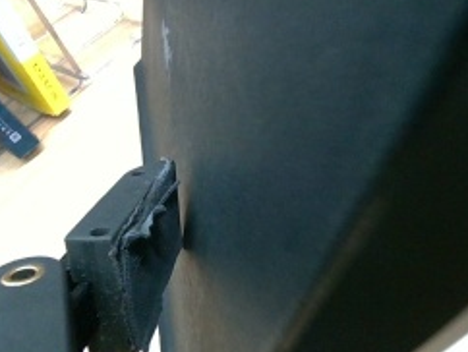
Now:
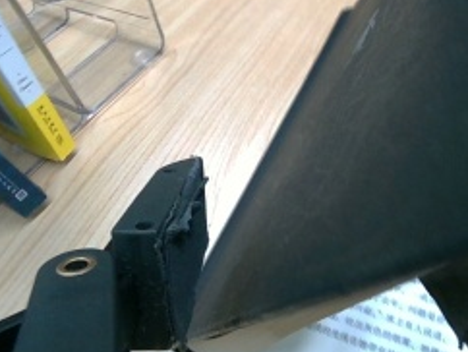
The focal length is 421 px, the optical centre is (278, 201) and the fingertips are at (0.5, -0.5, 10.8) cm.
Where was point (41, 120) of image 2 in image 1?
[36, 77]
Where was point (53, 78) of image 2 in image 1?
[58, 51]
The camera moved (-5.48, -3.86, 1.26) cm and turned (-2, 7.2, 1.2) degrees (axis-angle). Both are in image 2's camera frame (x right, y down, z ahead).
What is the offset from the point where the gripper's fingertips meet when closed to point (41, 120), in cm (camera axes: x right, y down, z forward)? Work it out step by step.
Match in image 1: (36, 77)
Lens distortion: small
Without the rotation = (36, 77) rotated by (2, -7.2, -1.2) degrees = (-47, 55)
Shift in x = -47 - 41 = -88 px
Pixels from centre = -47 - 278 = -325 px
Depth = (focal length * move right - pixels from centre * move ahead) / shift = (421 * (-5.48) - (-325) * 1.26) / (-88) = (-2307.08 - (-409.5)) / (-88) = -1897.58 / (-88) = 21.6 cm
Right of the camera = (x - centre x) * depth / focal length = (41 - 278) * 21.6 / 421 = -12.2 cm
Down from the camera = (y - centre y) * depth / focal length = (120 - 201) * 21.6 / 421 = -4.2 cm
From the fingertips = (right, down, depth) - fingertips = (-12.2, -4.2, 21.6) - (0.5, -0.5, 10.8) = (-12.7, -3.7, 10.8) cm
Between the fingers? no
